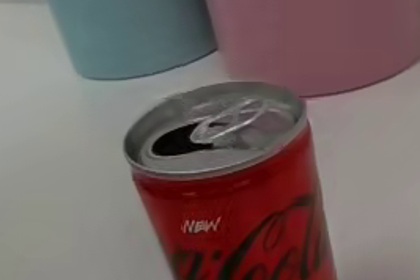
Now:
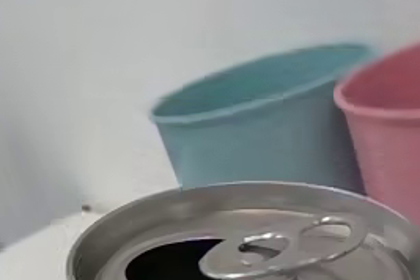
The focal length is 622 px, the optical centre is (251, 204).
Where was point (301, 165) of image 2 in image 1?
out of view
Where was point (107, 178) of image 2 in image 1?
out of view
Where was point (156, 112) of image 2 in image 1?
out of view
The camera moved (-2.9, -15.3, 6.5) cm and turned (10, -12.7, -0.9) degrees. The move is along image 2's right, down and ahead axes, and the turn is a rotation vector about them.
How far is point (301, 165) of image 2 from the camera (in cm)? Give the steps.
In image 1: out of view, so can't triangulate
Estimated depth ≈ 36.9 cm
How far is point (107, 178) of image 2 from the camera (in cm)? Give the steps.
In image 1: out of view, so can't triangulate
Estimated depth ≈ 90.1 cm
